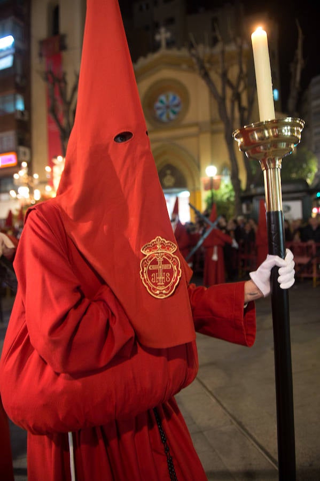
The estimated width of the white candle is 3.7 centimeters.
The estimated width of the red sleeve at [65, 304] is 20.8 centimeters.
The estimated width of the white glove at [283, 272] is 9.2 centimeters.
